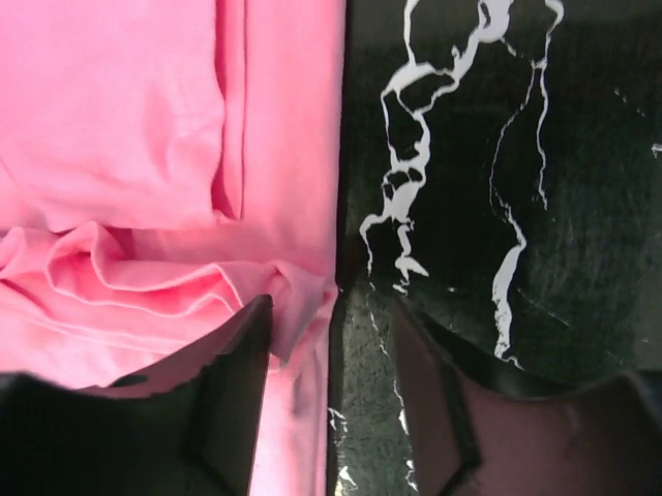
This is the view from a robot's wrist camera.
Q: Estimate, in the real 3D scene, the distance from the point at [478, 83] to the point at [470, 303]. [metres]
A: 0.082 metres
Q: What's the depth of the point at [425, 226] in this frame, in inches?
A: 6.3 inches
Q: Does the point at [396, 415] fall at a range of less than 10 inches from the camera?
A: yes
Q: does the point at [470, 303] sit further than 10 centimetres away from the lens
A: yes
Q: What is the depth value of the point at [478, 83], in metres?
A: 0.141 metres
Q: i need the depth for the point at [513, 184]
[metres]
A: 0.146 metres
